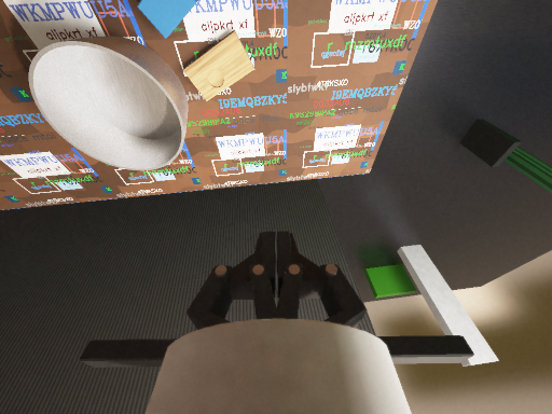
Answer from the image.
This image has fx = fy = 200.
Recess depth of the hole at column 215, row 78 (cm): 0.3
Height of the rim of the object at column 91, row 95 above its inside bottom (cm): 6.5
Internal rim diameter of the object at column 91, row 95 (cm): 13.2
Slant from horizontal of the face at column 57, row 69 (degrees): 84
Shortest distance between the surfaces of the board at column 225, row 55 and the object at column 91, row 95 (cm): 1.2
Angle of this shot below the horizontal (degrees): 41
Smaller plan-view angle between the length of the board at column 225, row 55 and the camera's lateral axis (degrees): 28
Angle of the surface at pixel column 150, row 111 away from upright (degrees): 90
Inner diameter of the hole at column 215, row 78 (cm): 2.1
